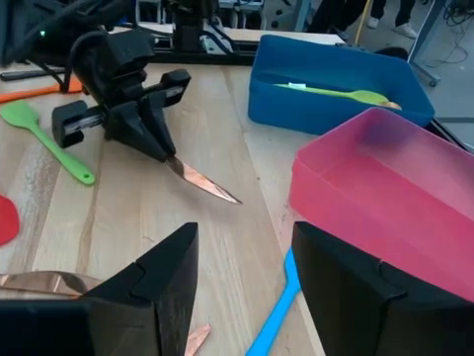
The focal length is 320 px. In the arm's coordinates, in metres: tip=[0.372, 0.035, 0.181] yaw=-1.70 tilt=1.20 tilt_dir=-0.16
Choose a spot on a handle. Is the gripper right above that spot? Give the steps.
Handle: at (273, 329)
Spot straight below the gripper: below the image
Offset right in the image ≈ 0.051 m
Offset up in the image ≈ 0.045 m
Image right, in the arm's axes = (cos(yaw), sin(yaw)) = (cos(-1.70), sin(-1.70)) = (-0.129, -0.992)
Image up, in the arm's axes = (-sin(yaw), cos(yaw)) = (0.992, -0.129)
Move = offset right · image right + offset up · image up = 0.051 · (-0.129, -0.992) + 0.045 · (0.992, -0.129) = (0.038, -0.056) m
Target = tip + move = (0.372, 0.035) + (0.038, -0.056) = (0.410, -0.021) m
Distance to move = √(0.038² + (-0.056)²) = 0.068 m
Lined up (within 0.02 m)? 0.068 ≥ 0.02, so no
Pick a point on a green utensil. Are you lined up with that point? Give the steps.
Green utensil: at (18, 114)
Spot straight below the gripper: below the image
Offset right in the image ≈ -0.266 m
Offset up in the image ≈ 0.310 m
Image right, in the arm's axes = (cos(yaw), sin(yaw)) = (cos(-1.70), sin(-1.70)) = (-0.129, -0.992)
Image up, in the arm's axes = (-sin(yaw), cos(yaw)) = (0.992, -0.129)
Move = offset right · image right + offset up · image up = -0.266 · (-0.129, -0.992) + 0.310 · (0.992, -0.129) = (0.342, 0.224) m
Target = tip + move = (0.372, 0.035) + (0.342, 0.224) = (0.714, 0.259) m
Distance to move = √(0.342² + 0.224²) = 0.409 m
Lined up (within 0.02 m)? 0.409 ≥ 0.02, so no
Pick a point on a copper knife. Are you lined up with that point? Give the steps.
Copper knife: at (52, 282)
Spot straight below the gripper: below the image
Offset right in the image ≈ -0.139 m
Offset up in the image ≈ 0.077 m
Image right, in the arm's axes = (cos(yaw), sin(yaw)) = (cos(-1.70), sin(-1.70)) = (-0.129, -0.992)
Image up, in the arm's axes = (-sin(yaw), cos(yaw)) = (0.992, -0.129)
Move = offset right · image right + offset up · image up = -0.139 · (-0.129, -0.992) + 0.077 · (0.992, -0.129) = (0.094, 0.128) m
Target = tip + move = (0.372, 0.035) + (0.094, 0.128) = (0.466, 0.163) m
Distance to move = √(0.094² + 0.128²) = 0.159 m
Lined up (within 0.02 m)? 0.159 ≥ 0.02, so no
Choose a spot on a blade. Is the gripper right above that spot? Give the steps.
Blade: at (185, 171)
Spot straight below the gripper: below the image
Offset right in the image ≈ -0.033 m
Offset up in the image ≈ 0.203 m
Image right, in the arm's axes = (cos(yaw), sin(yaw)) = (cos(-1.70), sin(-1.70)) = (-0.129, -0.992)
Image up, in the arm's axes = (-sin(yaw), cos(yaw)) = (0.992, -0.129)
Move = offset right · image right + offset up · image up = -0.033 · (-0.129, -0.992) + 0.203 · (0.992, -0.129) = (0.206, 0.007) m
Target = tip + move = (0.372, 0.035) + (0.206, 0.007) = (0.578, 0.042) m
Distance to move = √(0.206² + 0.007²) = 0.206 m
Lined up (within 0.02 m)? 0.206 ≥ 0.02, so no
